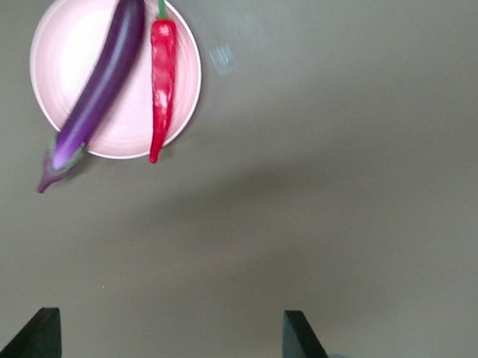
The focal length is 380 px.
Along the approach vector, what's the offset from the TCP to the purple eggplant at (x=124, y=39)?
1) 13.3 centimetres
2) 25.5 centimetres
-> 2
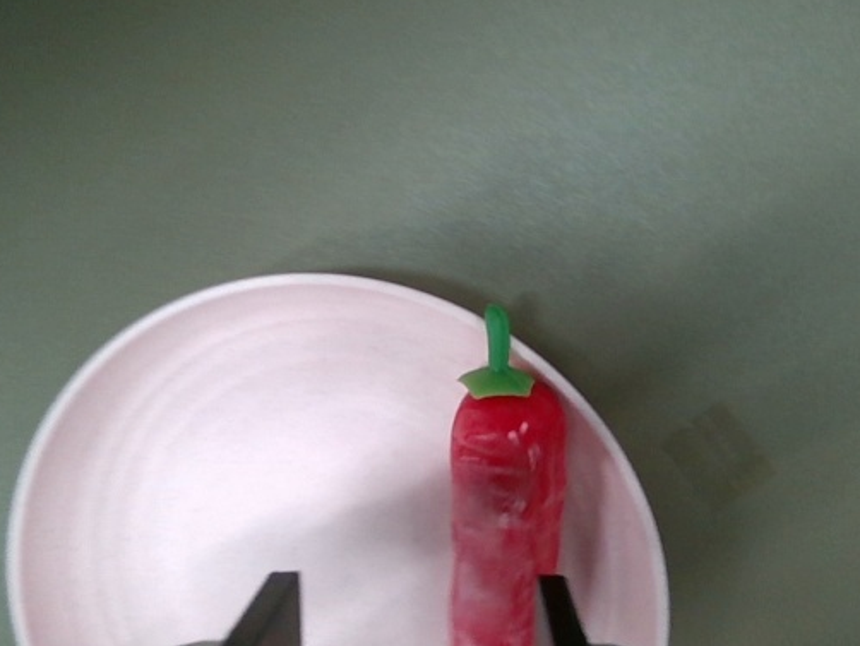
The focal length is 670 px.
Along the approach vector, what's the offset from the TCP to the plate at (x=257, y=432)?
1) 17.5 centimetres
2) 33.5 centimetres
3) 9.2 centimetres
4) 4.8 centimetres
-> 4
